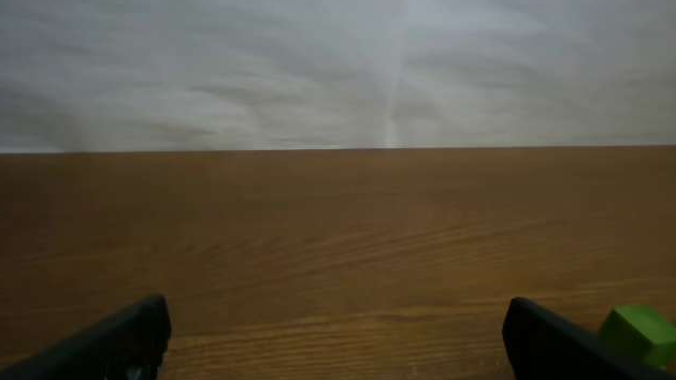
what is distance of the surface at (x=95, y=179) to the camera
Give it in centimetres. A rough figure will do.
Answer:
~50 centimetres.
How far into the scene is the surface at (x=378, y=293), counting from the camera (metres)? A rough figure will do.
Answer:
~0.35 metres.
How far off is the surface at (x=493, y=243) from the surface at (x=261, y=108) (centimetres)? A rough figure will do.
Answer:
~42 centimetres.
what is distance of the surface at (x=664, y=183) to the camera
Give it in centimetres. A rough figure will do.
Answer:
~65 centimetres.
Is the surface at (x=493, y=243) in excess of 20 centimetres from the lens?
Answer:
Yes.
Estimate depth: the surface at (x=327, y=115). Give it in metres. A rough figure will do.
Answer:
~0.63 metres.
